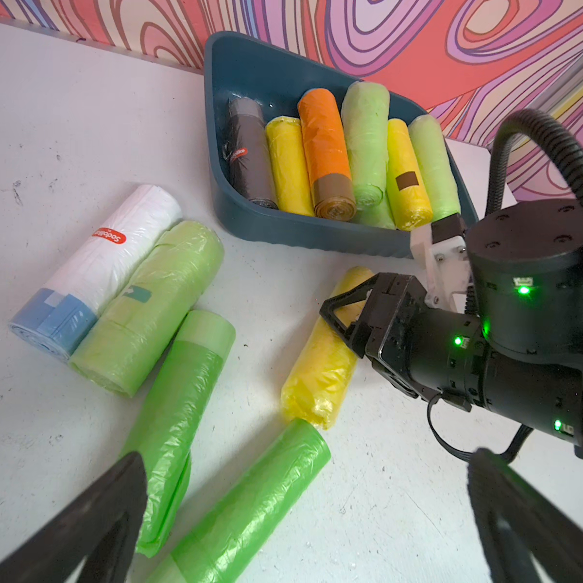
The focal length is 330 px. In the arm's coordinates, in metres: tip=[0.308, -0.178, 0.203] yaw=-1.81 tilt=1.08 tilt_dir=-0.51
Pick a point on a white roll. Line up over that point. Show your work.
White roll: at (118, 242)
Going straight down, the gripper lands at: (192, 487)
Gap right in the picture ≈ -0.088 m
Gap up in the picture ≈ 0.154 m
Picture right, in the arm's axes = (cos(yaw), sin(yaw)) = (cos(-1.81), sin(-1.81)) = (-0.237, -0.972)
Picture up, in the arm's axes = (-sin(yaw), cos(yaw)) = (0.972, -0.237)
Move = gap right × picture right + gap up × picture up = -0.088 × (-0.237, -0.972) + 0.154 × (0.972, -0.237) = (0.171, 0.049) m
Target = tip + move = (0.308, -0.178) + (0.171, 0.049) = (0.479, -0.129) m
Length of the move = √(0.171² + 0.049²) = 0.178 m
Lined up before the move (within 0.02 m)? 0.178 ≥ 0.02, so no
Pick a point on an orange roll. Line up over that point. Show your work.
Orange roll: at (322, 137)
Going straight down, the gripper lands at: (192, 487)
Gap right in the picture ≈ 0.073 m
Gap up in the picture ≈ 0.312 m
Picture right, in the arm's axes = (cos(yaw), sin(yaw)) = (cos(-1.81), sin(-1.81)) = (-0.237, -0.972)
Picture up, in the arm's axes = (-sin(yaw), cos(yaw)) = (0.972, -0.237)
Move = gap right × picture right + gap up × picture up = 0.073 × (-0.237, -0.972) + 0.312 × (0.972, -0.237) = (0.286, -0.145) m
Target = tip + move = (0.308, -0.178) + (0.286, -0.145) = (0.594, -0.323) m
Length of the move = √(0.286² + (-0.145)²) = 0.321 m
Lined up before the move (within 0.02 m)? 0.321 ≥ 0.02, so no
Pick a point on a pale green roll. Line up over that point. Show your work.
Pale green roll: at (153, 303)
Going straight down, the gripper lands at: (192, 487)
Gap right in the picture ≈ -0.054 m
Gap up in the picture ≈ 0.107 m
Picture right, in the arm's axes = (cos(yaw), sin(yaw)) = (cos(-1.81), sin(-1.81)) = (-0.237, -0.972)
Picture up, in the arm's axes = (-sin(yaw), cos(yaw)) = (0.972, -0.237)
Move = gap right × picture right + gap up × picture up = -0.054 × (-0.237, -0.972) + 0.107 × (0.972, -0.237) = (0.117, 0.027) m
Target = tip + move = (0.308, -0.178) + (0.117, 0.027) = (0.425, -0.151) m
Length of the move = √(0.117² + 0.027²) = 0.120 m
Lined up before the move (within 0.02 m)? 0.120 ≥ 0.02, so no
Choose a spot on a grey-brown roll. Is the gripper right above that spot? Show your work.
Grey-brown roll: at (249, 157)
Going straight down, the gripper lands at: (192, 487)
Gap right in the picture ≈ 0.005 m
Gap up in the picture ≈ 0.289 m
Picture right, in the arm's axes = (cos(yaw), sin(yaw)) = (cos(-1.81), sin(-1.81)) = (-0.237, -0.972)
Picture up, in the arm's axes = (-sin(yaw), cos(yaw)) = (0.972, -0.237)
Move = gap right × picture right + gap up × picture up = 0.005 × (-0.237, -0.972) + 0.289 × (0.972, -0.237) = (0.280, -0.073) m
Target = tip + move = (0.308, -0.178) + (0.280, -0.073) = (0.588, -0.251) m
Length of the move = √(0.280² + (-0.073)²) = 0.289 m
Lined up (within 0.02 m)? 0.289 ≥ 0.02, so no
